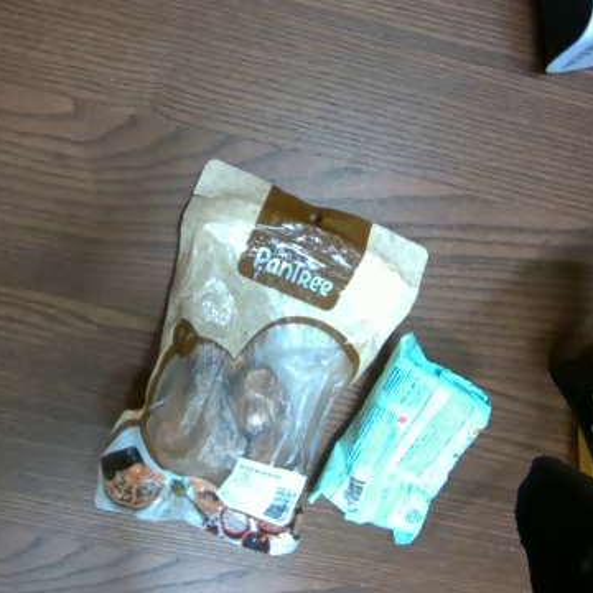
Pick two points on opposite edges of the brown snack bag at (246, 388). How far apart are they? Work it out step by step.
Real size ≈ 21.5 cm
Opposite edges: (192, 523), (319, 208)
Size in pixels = sqrt((319 - 192)^2 + (523 - 208)^2) = 340 px
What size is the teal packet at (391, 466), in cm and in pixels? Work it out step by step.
Real size ≈ 11.6 cm
Opposite edges: (358, 521), (450, 371)
Size in pixels = sqrt((450 - 358)^2 + (521 - 371)^2) = 176 px
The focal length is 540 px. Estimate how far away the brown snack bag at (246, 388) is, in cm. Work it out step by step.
Depth = focal length * real size / size in pixels = 540 * 21.5 / 340 = 34.1 cm
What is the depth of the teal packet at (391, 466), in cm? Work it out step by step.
Depth = focal length * real size / size in pixels = 540 * 11.6 / 176 = 35.6 cm
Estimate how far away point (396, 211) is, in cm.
35.4
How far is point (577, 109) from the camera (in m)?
0.357
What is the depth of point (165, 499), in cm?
33.3
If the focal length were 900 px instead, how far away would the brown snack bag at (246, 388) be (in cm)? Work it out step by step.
Depth = focal length * real size / size in pixels = 900 * 21.5 / 340 = 56.9 cm
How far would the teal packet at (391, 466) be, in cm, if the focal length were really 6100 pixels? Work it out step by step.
Depth = focal length * real size / size in pixels = 6100 * 11.6 / 176 = 402.0 cm
